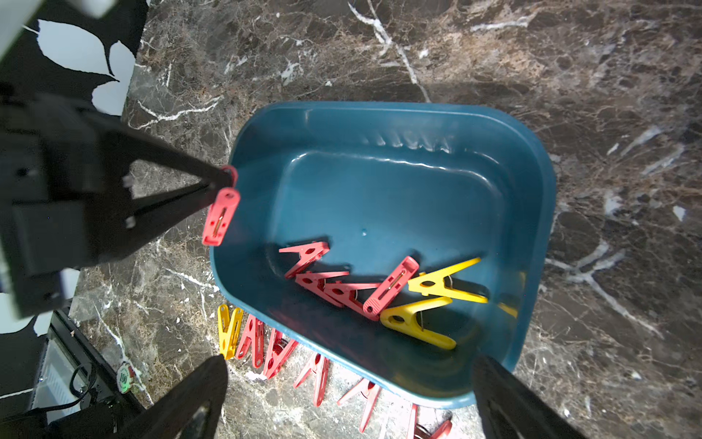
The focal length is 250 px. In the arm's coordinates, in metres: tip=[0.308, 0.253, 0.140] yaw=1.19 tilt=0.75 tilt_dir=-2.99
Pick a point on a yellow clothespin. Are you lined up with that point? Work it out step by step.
Yellow clothespin: pixel (398, 317)
Going straight down, the gripper lands at: (409, 317)
Error right in the picture ≈ -0.010 m
Error up in the picture ≈ -0.002 m
Picture right, in the arm's axes = (cos(yaw), sin(yaw)) = (cos(1.19), sin(1.19)) = (0.372, 0.928)
Picture up, in the arm's axes = (-sin(yaw), cos(yaw)) = (-0.928, 0.372)
Move = error right × picture right + error up × picture up = -0.010 × (0.372, 0.928) + (-0.002) × (-0.928, 0.372) = (-0.002, -0.010) m
Target = tip + move = (0.308, 0.253) + (-0.002, -0.010) = (0.306, 0.243) m
Distance to move = √((-0.002)² + (-0.010)²) = 0.010 m
Lined up (within 0.02 m)? 0.010 < 0.02, so yes
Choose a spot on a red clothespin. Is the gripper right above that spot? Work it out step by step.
Red clothespin: pixel (362, 387)
Going straight down, the gripper lands at: (409, 317)
Error right in the picture ≈ -0.043 m
Error up in the picture ≈ -0.058 m
Picture right, in the arm's axes = (cos(yaw), sin(yaw)) = (cos(1.19), sin(1.19)) = (0.372, 0.928)
Picture up, in the arm's axes = (-sin(yaw), cos(yaw)) = (-0.928, 0.372)
Move = error right × picture right + error up × picture up = -0.043 × (0.372, 0.928) + (-0.058) × (-0.928, 0.372) = (0.038, -0.061) m
Target = tip + move = (0.308, 0.253) + (0.038, -0.061) = (0.346, 0.192) m
Distance to move = √(0.038² + (-0.061)²) = 0.072 m
Lined up (within 0.02 m)? 0.072 ≥ 0.02, so no
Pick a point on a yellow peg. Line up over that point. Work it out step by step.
Yellow peg: pixel (227, 325)
Going straight down, the gripper lands at: (409, 317)
Error right in the picture ≈ -0.217 m
Error up in the picture ≈ -0.028 m
Picture right, in the arm's axes = (cos(yaw), sin(yaw)) = (cos(1.19), sin(1.19)) = (0.372, 0.928)
Picture up, in the arm's axes = (-sin(yaw), cos(yaw)) = (-0.928, 0.372)
Move = error right × picture right + error up × picture up = -0.217 × (0.372, 0.928) + (-0.028) × (-0.928, 0.372) = (-0.055, -0.212) m
Target = tip + move = (0.308, 0.253) + (-0.055, -0.212) = (0.253, 0.041) m
Distance to move = √((-0.055)² + (-0.212)²) = 0.219 m
Already lined up (within 0.02 m)? 0.219 ≥ 0.02, so no
